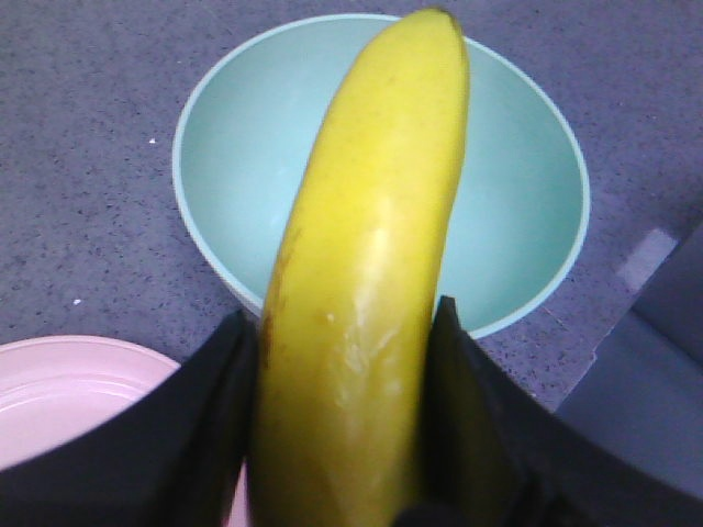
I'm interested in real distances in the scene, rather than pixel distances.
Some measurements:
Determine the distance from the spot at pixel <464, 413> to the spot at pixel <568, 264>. It's about 6.3 inches.
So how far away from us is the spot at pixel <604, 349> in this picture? About 12.8 inches.
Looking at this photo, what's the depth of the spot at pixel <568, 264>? 9.3 inches from the camera.
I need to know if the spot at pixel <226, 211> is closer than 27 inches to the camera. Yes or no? yes
